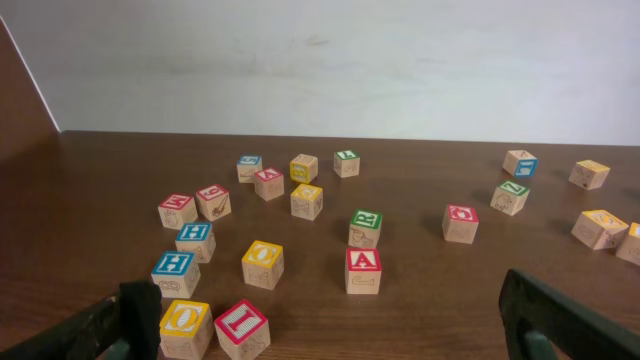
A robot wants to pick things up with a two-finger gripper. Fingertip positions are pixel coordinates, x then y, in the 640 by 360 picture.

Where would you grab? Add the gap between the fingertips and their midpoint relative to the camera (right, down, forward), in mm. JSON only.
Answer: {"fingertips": [[276, 205], [338, 209]], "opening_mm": 78, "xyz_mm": [-16, 34, 410]}

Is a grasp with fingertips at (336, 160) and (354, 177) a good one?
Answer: Yes

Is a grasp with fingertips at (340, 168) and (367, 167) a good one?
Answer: No

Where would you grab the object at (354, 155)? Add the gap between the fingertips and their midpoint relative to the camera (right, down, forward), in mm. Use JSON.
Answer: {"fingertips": [[321, 171], [371, 167]], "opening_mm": 78, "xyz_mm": [41, -17, 498]}

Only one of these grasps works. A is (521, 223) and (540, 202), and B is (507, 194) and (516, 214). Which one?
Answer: B

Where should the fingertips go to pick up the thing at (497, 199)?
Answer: [[484, 195], [531, 210]]

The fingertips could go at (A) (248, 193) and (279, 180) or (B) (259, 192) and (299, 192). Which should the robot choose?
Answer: A

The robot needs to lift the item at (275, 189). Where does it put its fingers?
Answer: [[253, 196], [285, 182]]

